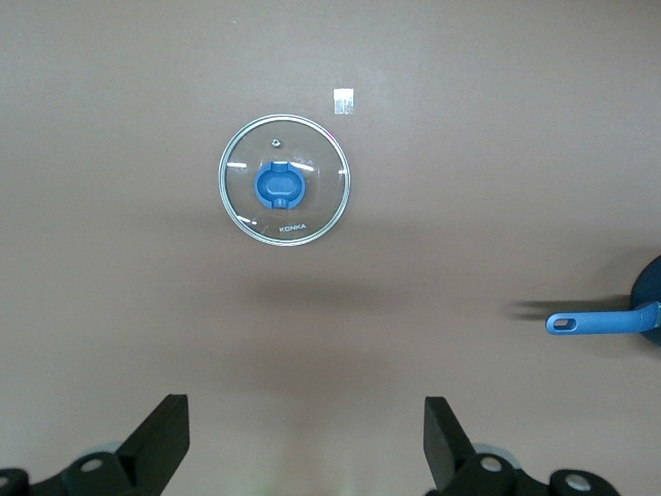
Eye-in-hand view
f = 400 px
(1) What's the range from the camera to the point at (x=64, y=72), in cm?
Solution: 48.8cm
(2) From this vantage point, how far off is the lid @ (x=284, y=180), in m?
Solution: 0.476m
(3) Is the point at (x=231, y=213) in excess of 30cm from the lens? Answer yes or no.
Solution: yes
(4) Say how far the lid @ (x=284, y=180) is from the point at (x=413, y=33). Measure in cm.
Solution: 24.0cm
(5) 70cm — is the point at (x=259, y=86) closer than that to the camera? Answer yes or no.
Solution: yes
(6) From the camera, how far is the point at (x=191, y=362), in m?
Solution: 0.591m
